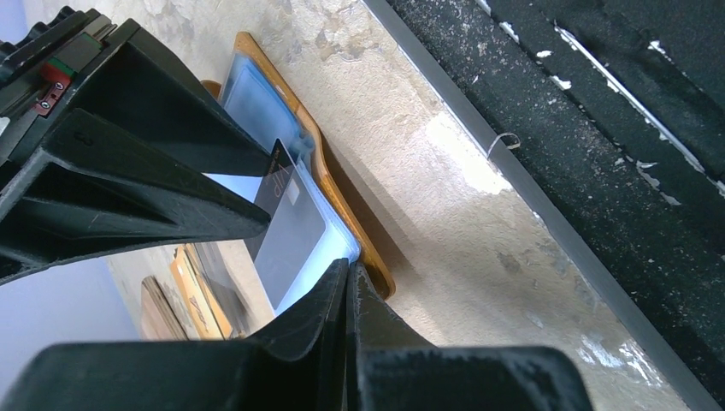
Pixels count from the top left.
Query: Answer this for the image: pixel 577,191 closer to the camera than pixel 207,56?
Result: Yes.
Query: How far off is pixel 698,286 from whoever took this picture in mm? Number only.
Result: 107
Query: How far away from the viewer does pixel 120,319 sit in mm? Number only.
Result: 642
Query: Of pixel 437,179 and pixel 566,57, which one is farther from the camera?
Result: pixel 437,179
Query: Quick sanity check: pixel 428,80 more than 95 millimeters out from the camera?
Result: Yes.
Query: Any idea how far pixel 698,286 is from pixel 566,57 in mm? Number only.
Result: 78
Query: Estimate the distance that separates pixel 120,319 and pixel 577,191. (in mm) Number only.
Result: 754
